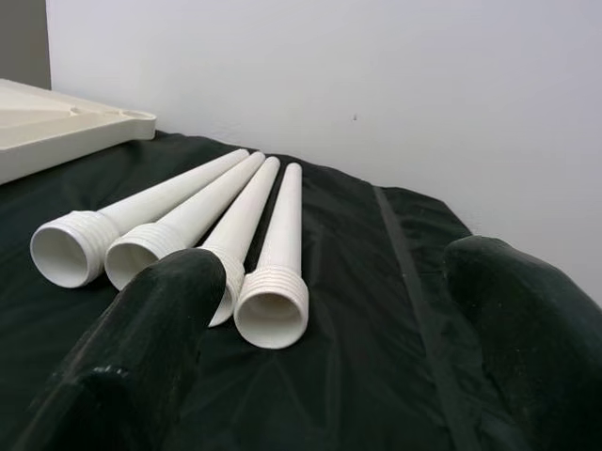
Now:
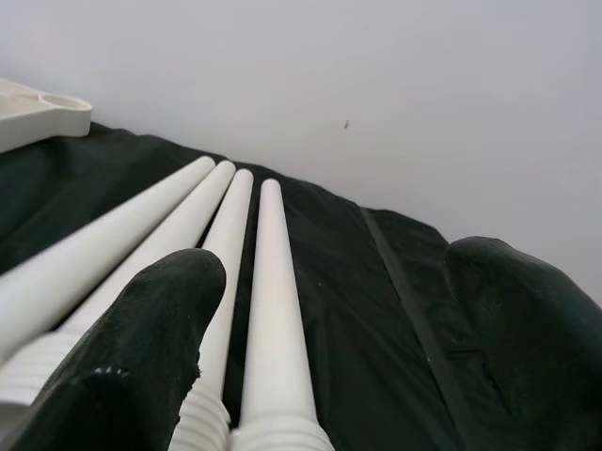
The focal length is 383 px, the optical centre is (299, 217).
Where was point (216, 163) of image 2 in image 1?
[250, 153]
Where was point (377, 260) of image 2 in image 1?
[379, 219]
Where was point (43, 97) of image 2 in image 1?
[122, 112]
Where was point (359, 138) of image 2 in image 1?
[369, 127]
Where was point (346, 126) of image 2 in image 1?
[354, 118]
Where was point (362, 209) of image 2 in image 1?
[374, 187]
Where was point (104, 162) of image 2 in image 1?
[167, 154]
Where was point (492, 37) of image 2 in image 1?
[476, 31]
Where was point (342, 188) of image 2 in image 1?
[358, 171]
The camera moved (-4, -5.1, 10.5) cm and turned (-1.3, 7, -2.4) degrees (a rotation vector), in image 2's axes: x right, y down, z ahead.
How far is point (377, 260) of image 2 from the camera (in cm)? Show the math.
Same point in image 1: (379, 219)
Lens distortion: small
With the camera's turn undone = (379, 219) rotated by (1.3, -7, 2.4) degrees = (331, 213)
Parallax in y = 213 - 260 = -47 px
Pixels from centre = 213 - 217 = -4 px
Depth = (focal length * move down - pixels from centre * move ahead) / parallax = (383 * (-5.1) - (-4) * 10.5) / (-47) = (-1953.3 - (-42)) / (-47) = -1911.3 / (-47) = 40.7 cm
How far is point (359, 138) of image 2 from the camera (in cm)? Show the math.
Same point in image 1: (369, 127)
Lens distortion: small
With the camera's turn undone = (369, 127) rotated by (1.3, -7, 2.4) degrees = (326, 121)
Parallax in x = 326 - 359 = -33 px
Pixels from centre = 326 - 299 = 27 px
Depth = (focal length * move right - pixels from centre * move ahead) / parallax = (383 * (-4) - 27 * 10.5) / (-33) = (-1532 - 283.5) / (-33) = -1815.5 / (-33) = 55.0 cm
